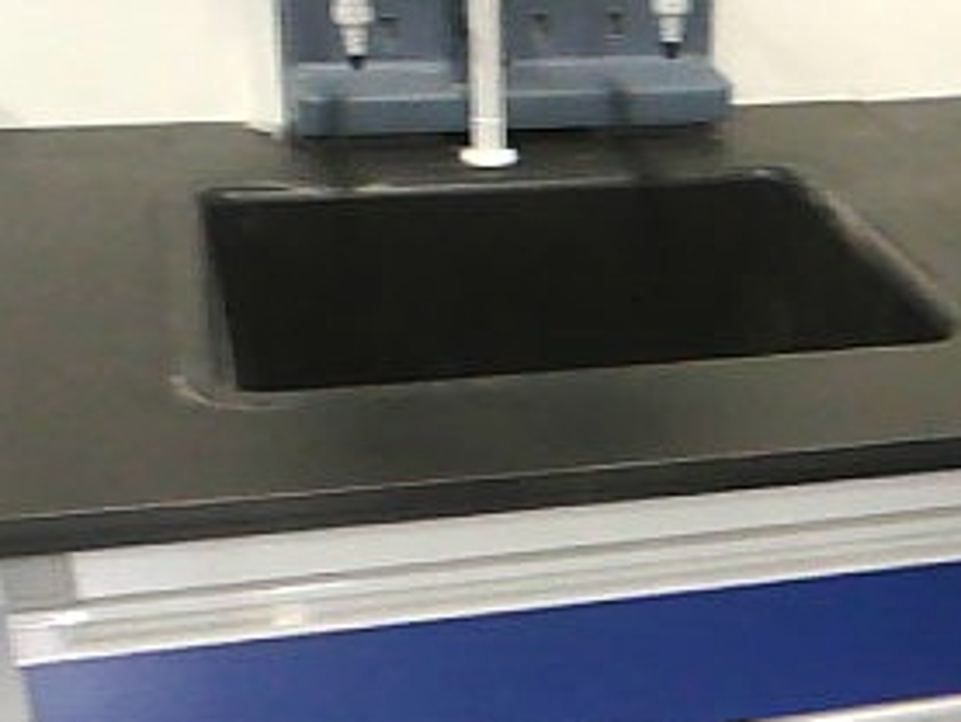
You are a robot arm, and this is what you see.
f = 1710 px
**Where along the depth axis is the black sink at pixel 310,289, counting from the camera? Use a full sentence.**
The black sink at pixel 310,289 lies at roughly 144.2 centimeters from the camera.

